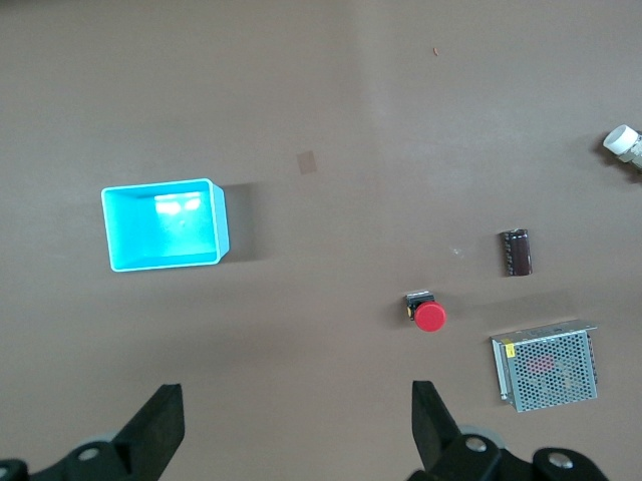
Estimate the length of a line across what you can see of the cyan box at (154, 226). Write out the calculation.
True size ≈ 15.4 cm
Edges: (105, 231), (226, 220)
Size in the image = √((226 - 105)² + (231 - 220)²) = 121 px
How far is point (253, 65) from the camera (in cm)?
53.9
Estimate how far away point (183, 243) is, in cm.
56.5
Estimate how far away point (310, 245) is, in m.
0.56
